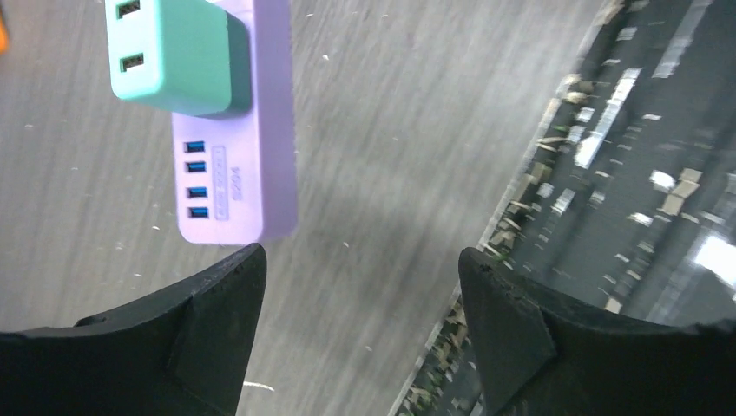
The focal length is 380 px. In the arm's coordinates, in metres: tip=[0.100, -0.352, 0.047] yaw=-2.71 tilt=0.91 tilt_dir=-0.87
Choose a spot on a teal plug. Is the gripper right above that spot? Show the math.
Teal plug: at (177, 47)
Spot straight below the gripper: (382, 247)
Offset right in the image ~ -0.052 m
Offset up in the image ~ 0.074 m
Image right, in the arm's axes = (cos(yaw), sin(yaw)) = (cos(-2.71), sin(-2.71)) = (-0.908, -0.418)
Image up, in the arm's axes = (-sin(yaw), cos(yaw)) = (0.418, -0.908)
Move = offset right * image right + offset up * image up = -0.052 * (-0.908, -0.418) + 0.074 * (0.418, -0.908) = (0.078, -0.045) m
Goal = tip + move = (0.100, -0.352) + (0.078, -0.045) = (0.178, -0.397) m
Length of the move = sqrt(0.078**2 + (-0.045)**2) = 0.090 m
Lined up (within 0.02 m)? 0.090 >= 0.02, so no
